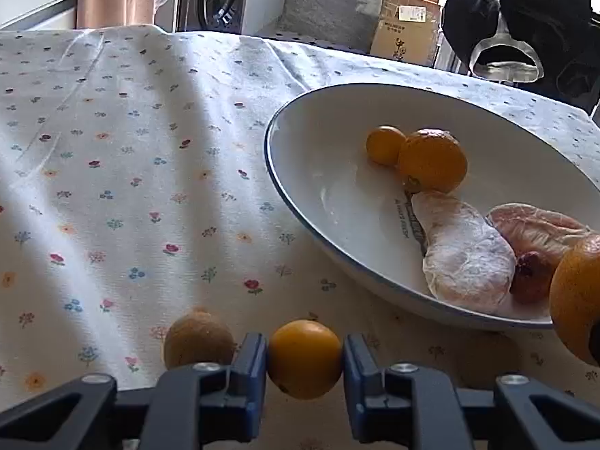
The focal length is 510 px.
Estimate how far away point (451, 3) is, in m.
1.103
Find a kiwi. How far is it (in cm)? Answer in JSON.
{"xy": [199, 338], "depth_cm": 16.8}
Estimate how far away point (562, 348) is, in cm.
22.0
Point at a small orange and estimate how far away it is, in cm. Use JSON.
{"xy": [304, 359], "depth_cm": 13.1}
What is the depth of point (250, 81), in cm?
38.3
